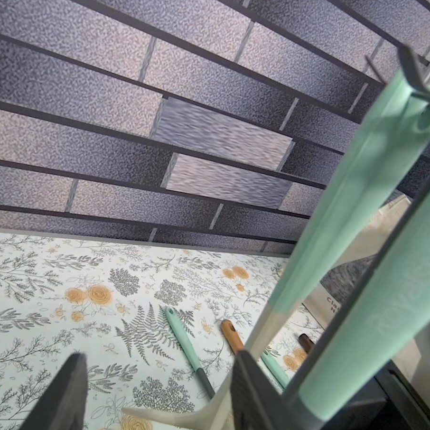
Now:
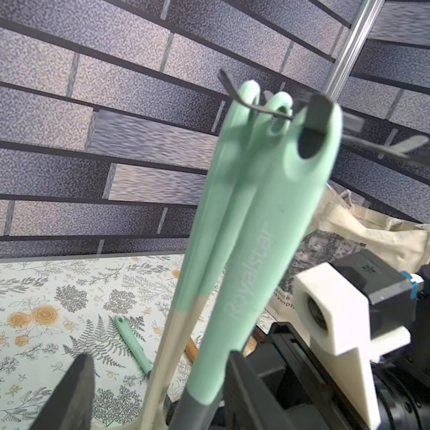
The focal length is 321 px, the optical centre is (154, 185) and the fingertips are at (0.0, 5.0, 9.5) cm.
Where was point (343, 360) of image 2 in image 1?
out of view
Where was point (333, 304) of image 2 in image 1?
out of view
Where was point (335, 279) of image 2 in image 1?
out of view
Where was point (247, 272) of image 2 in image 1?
[410, 284]
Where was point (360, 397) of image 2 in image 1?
out of view
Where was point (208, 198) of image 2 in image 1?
[338, 193]
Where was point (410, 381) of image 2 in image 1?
out of view
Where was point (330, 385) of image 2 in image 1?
out of view
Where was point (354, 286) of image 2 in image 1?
out of view
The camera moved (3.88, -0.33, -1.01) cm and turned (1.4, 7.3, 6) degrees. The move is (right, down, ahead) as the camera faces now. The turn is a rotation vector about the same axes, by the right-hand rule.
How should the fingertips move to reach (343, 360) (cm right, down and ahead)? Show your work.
Match in image 1: out of view, so can't triangulate
Estimated depth ≈ 17.5 cm
Right of the camera ≈ 10.4 cm
Down from the camera ≈ 9.0 cm
From the fingertips = (right, down, depth) - fingertips = (10.4, 9.0, 17.5) - (0.0, 5.0, 9.5) = (10.4, 4.0, 8.0) cm
Between the fingers? no
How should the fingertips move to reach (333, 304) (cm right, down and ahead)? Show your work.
Match in image 1: out of view, so can't triangulate
Estimated depth ≈ 15.1 cm
Right of the camera ≈ 8.5 cm
Down from the camera ≈ 5.3 cm
From the fingertips = (right, down, depth) - fingertips = (8.5, 5.3, 15.1) - (0.0, 5.0, 9.5) = (8.5, 0.3, 5.6) cm
Between the fingers? no
